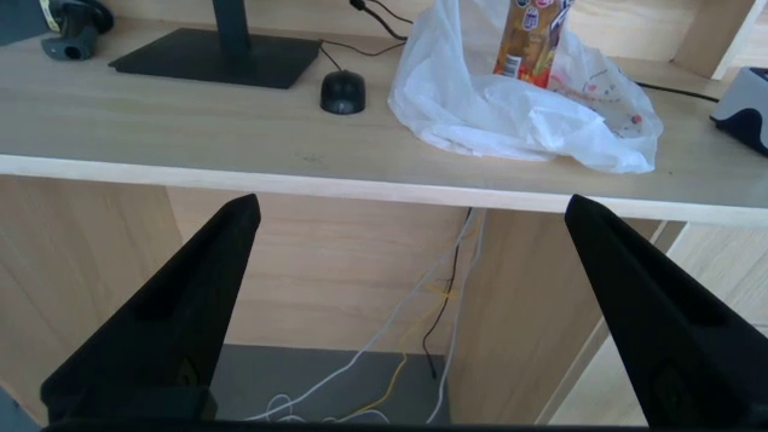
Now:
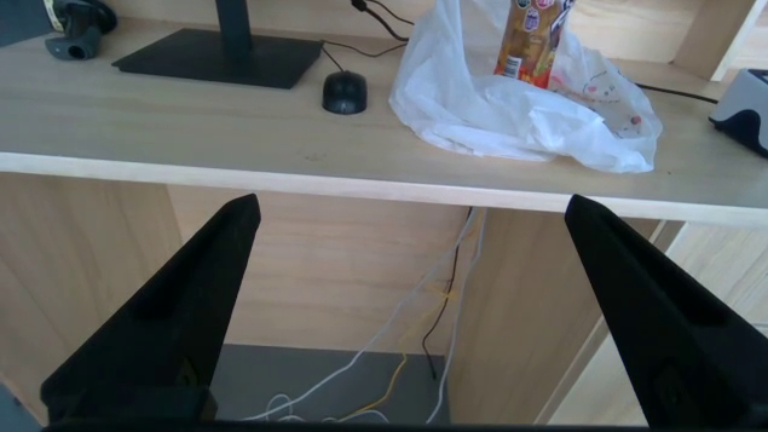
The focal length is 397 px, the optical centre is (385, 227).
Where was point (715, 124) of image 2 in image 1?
[716, 122]
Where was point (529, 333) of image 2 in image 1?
[529, 333]
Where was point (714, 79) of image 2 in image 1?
[714, 77]
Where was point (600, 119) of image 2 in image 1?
[600, 118]
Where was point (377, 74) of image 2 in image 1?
[376, 74]
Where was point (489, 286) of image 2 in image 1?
[489, 285]
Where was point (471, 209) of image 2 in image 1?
[470, 210]
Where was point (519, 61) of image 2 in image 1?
[518, 60]
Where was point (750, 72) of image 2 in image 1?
[751, 70]
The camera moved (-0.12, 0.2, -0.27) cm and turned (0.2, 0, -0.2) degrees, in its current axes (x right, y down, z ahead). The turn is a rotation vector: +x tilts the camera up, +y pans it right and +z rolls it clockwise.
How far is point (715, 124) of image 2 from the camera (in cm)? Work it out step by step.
In image 1: (716, 122)
Lens distortion: small
With the camera's turn undone = (716, 122) rotated by (-0.2, 0, 0.2) degrees = (716, 125)
Disparity in x = 716 - 715 = 1 px, too small to triangulate
Depth by eye ≈ 47.7 cm
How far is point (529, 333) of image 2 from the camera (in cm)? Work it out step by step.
In image 1: (529, 333)
Lens distortion: small
With the camera's turn undone = (529, 333) rotated by (-0.2, 0, 0.2) degrees = (529, 335)
Disparity in y = 335 - 333 = 2 px, too small to triangulate
Depth by eye ≈ 63.9 cm
